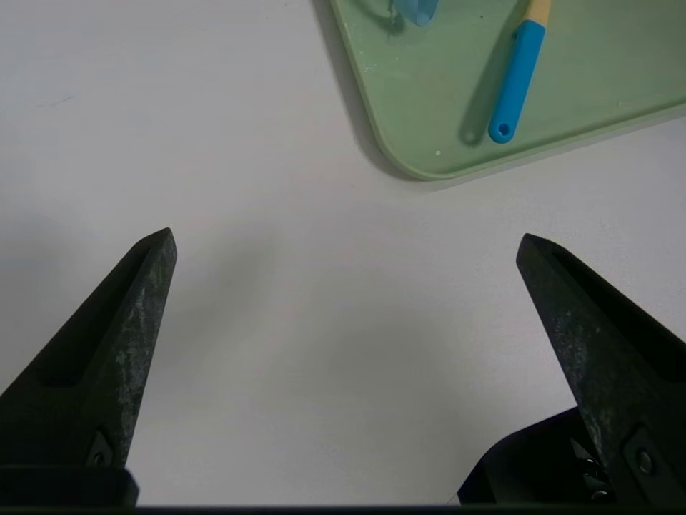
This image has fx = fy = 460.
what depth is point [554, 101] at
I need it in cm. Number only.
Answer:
27.5
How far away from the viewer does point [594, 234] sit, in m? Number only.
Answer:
0.278
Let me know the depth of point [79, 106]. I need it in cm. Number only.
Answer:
21.9
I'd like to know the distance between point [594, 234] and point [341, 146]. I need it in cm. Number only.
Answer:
15.7
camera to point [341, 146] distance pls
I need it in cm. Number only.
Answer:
24.7
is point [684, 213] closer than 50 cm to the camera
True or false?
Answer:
True
